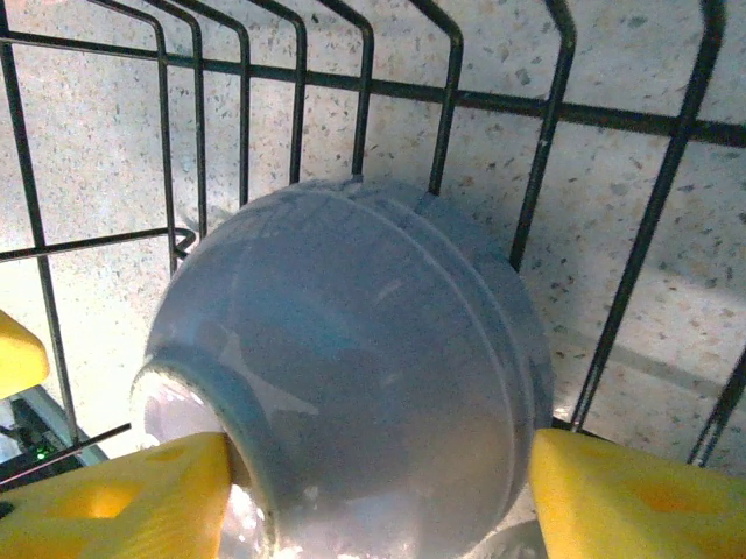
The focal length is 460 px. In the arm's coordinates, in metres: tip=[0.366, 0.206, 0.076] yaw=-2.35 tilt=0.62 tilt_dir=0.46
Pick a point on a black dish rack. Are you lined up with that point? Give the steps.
Black dish rack: at (682, 128)
Where the gripper would land, going straight down: (381, 453)
Offset right in the picture ≈ 0.041 m
Offset up in the picture ≈ 0.064 m
Picture right, in the arm's axes = (cos(yaw), sin(yaw)) = (cos(-2.35), sin(-2.35)) = (-0.703, -0.711)
Picture up, in the arm's axes = (-sin(yaw), cos(yaw)) = (0.711, -0.703)
Move = offset right · picture right + offset up · picture up = 0.041 · (-0.703, -0.711) + 0.064 · (0.711, -0.703) = (0.017, -0.074) m
Goal = tip + move = (0.366, 0.206) + (0.017, -0.074) = (0.383, 0.132) m
Length of the move = √(0.017² + (-0.074)²) = 0.076 m
Lined up (within 0.02 m)? 0.076 ≥ 0.02, so no
